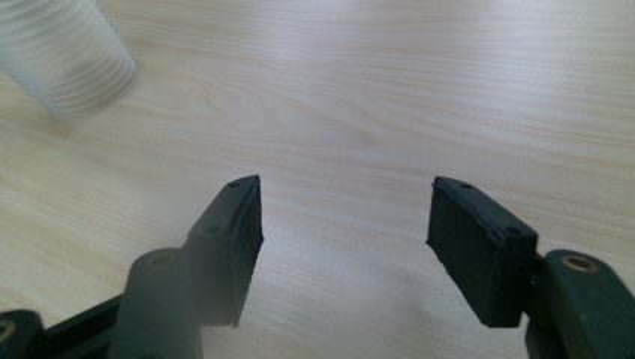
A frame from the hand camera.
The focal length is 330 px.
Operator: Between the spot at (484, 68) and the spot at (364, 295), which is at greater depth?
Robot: The spot at (484, 68) is further away.
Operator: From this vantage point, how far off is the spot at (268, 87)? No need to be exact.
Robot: Around 21 cm.
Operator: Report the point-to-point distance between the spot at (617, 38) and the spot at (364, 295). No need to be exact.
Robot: I get 22 cm.
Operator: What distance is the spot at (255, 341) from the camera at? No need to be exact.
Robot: About 13 cm.
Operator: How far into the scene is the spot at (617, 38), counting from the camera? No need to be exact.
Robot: Maybe 20 cm.
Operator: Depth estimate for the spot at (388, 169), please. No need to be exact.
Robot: 16 cm.
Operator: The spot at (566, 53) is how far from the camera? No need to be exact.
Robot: It's roughly 19 cm from the lens.
